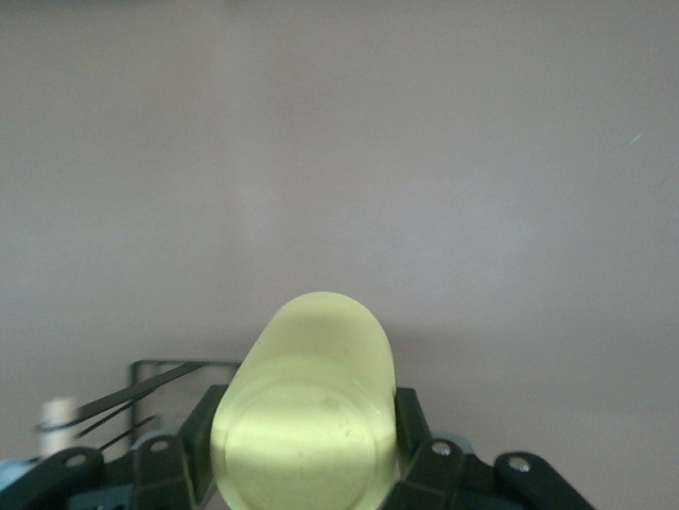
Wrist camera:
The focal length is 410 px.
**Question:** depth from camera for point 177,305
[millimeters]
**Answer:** 404 mm

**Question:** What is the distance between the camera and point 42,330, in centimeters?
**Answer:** 42.0 cm

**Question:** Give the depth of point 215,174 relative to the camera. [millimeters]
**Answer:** 408 mm

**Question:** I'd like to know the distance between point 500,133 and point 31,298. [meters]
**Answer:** 0.498 m

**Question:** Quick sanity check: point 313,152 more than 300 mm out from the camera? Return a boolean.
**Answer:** true

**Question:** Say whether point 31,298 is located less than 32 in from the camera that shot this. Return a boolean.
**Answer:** true

